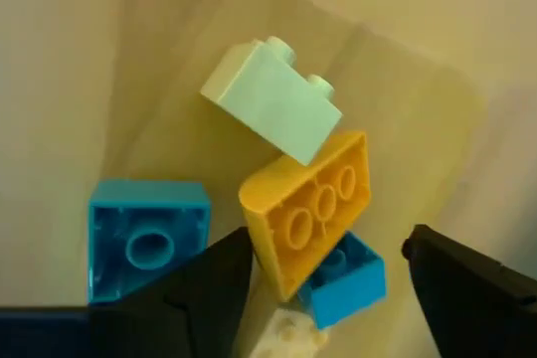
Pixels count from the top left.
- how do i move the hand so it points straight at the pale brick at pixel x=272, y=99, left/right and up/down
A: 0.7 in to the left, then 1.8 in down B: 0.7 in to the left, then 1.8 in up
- B
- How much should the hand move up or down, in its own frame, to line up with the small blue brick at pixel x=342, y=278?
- 0.6 in down
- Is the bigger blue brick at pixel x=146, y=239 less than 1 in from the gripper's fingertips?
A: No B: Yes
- A
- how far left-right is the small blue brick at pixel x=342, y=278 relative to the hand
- 0.2 in to the right
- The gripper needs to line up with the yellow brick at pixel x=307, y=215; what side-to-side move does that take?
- 0.3 in to the left
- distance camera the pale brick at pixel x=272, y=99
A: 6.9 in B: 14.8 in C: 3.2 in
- C
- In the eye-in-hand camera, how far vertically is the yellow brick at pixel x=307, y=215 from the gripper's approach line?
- 0.5 in up
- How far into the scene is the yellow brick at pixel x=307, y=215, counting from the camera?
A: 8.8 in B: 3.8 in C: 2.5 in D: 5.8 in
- B
